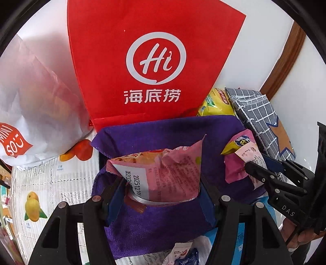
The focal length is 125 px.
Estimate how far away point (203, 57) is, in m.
0.146
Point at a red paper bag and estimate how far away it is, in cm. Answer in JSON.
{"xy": [155, 61], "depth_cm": 14.3}
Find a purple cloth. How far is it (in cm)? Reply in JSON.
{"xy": [163, 132], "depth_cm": 24.9}
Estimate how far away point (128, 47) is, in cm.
11.6
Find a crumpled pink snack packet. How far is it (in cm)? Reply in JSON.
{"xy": [171, 173], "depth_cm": 9.2}
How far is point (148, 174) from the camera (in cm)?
9.1
